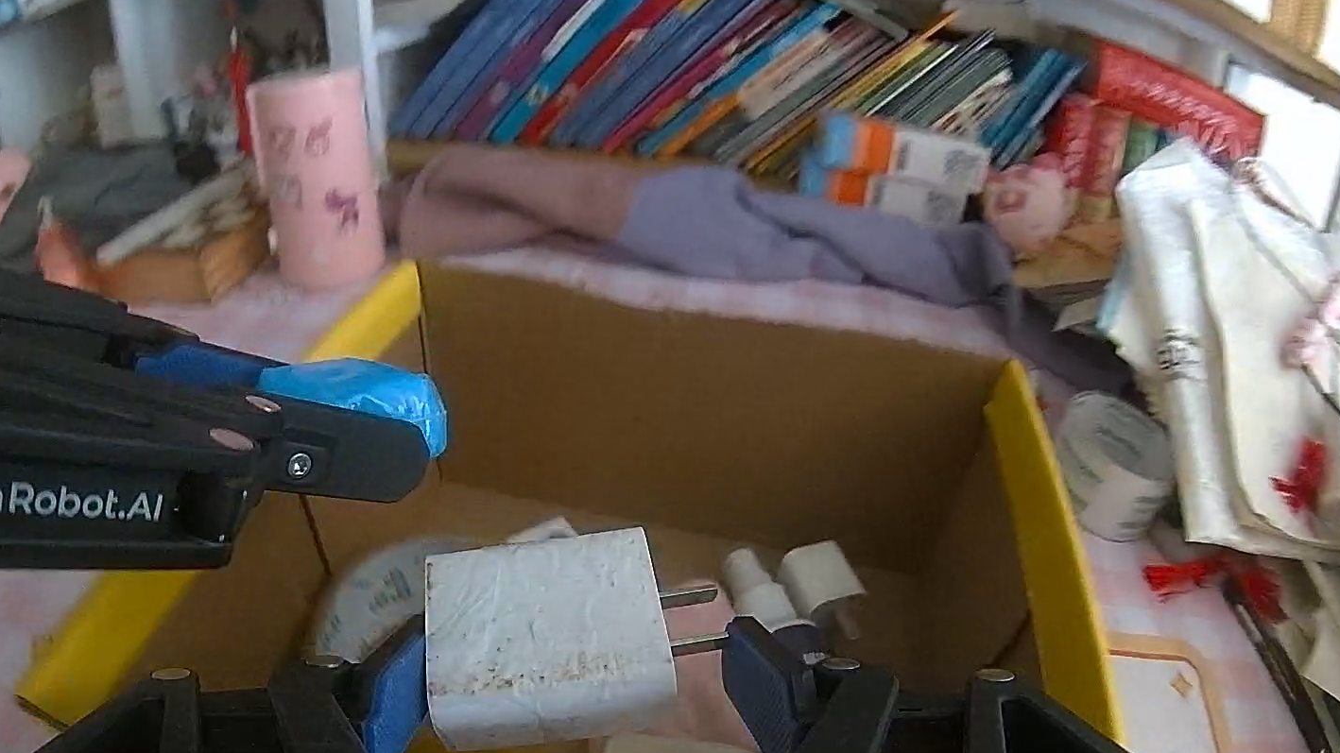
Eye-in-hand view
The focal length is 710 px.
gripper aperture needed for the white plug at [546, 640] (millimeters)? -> 42 mm
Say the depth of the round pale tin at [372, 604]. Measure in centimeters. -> 23.6 cm
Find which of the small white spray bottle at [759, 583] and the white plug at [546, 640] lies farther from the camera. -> the small white spray bottle
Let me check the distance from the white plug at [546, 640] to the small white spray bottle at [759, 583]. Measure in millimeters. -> 152 mm
